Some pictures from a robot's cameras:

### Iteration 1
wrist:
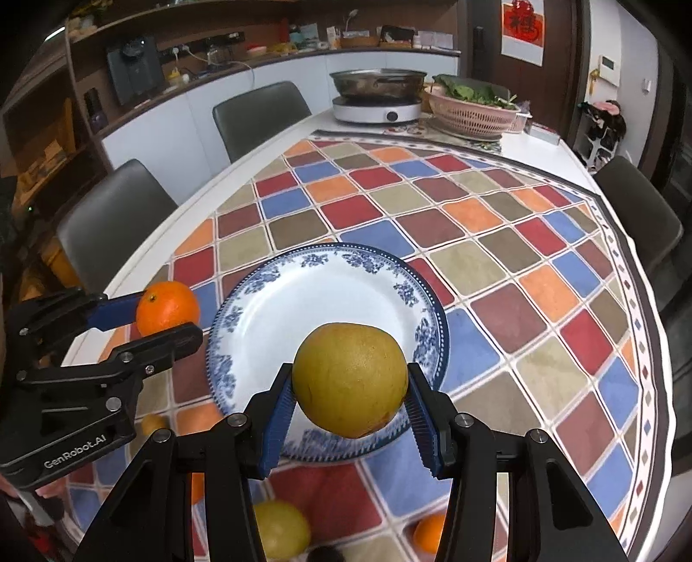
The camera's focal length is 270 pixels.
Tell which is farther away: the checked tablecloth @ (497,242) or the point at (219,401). the checked tablecloth @ (497,242)
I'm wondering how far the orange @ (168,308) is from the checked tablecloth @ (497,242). 0.340 m
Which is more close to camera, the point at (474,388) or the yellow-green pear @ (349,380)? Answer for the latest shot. the yellow-green pear @ (349,380)

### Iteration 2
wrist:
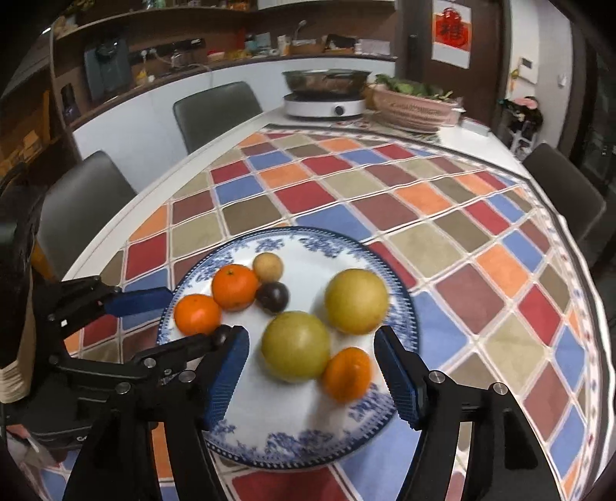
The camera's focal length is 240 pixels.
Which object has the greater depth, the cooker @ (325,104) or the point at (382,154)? the cooker @ (325,104)
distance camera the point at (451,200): 0.300 m
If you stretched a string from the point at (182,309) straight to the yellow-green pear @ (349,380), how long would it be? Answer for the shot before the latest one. 0.096 m
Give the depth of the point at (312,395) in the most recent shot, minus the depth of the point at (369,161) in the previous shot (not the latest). -0.296 m
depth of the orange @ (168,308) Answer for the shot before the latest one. 0.115 m
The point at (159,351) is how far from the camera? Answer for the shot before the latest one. 0.098 m
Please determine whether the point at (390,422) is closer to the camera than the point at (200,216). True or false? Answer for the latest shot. true
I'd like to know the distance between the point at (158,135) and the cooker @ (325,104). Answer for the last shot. 0.754 m
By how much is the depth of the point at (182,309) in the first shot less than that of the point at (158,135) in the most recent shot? 0.632 m
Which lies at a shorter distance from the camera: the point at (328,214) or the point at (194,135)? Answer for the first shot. the point at (328,214)
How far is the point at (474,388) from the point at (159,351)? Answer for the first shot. 0.218 m
